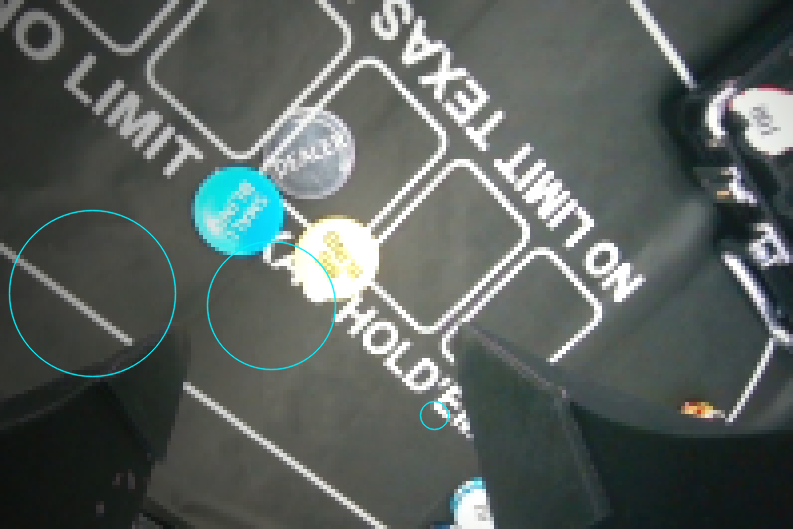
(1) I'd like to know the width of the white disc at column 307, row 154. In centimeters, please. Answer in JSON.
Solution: {"answer_cm": 5}
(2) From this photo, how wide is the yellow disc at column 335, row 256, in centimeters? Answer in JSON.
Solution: {"answer_cm": 5}
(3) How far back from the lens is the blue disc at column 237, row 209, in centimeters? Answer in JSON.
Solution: {"answer_cm": 27}
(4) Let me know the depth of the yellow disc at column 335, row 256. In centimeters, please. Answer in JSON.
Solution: {"answer_cm": 28}
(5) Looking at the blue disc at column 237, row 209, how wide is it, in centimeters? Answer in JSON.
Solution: {"answer_cm": 5}
